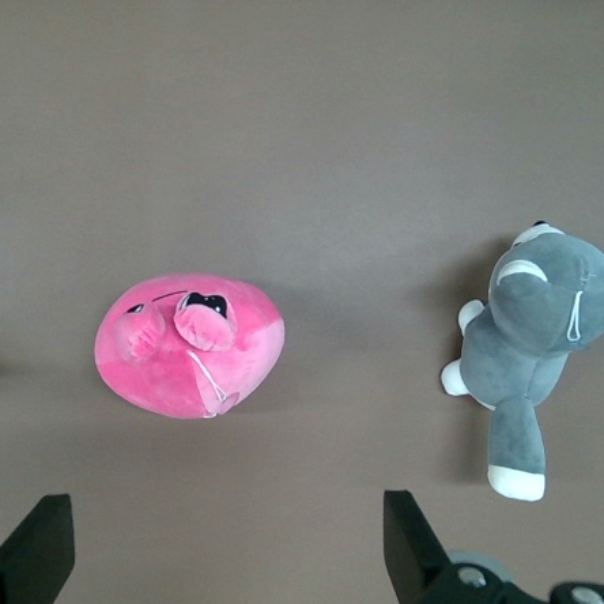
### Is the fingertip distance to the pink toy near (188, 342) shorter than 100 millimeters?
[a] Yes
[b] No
b

